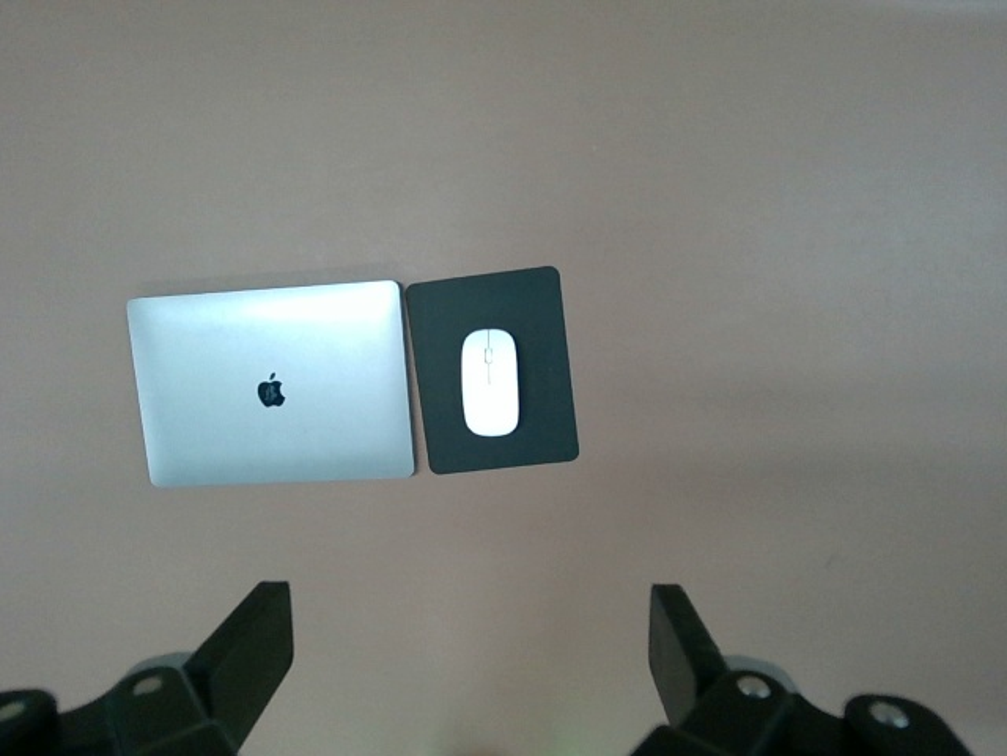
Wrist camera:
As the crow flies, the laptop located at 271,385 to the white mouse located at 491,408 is 24.2 centimeters.
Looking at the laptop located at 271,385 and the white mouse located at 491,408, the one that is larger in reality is the laptop.
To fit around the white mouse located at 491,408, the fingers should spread 5.7 centimeters.
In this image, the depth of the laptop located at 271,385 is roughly 65.9 centimeters.
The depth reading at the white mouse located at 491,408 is 63.3 centimeters.
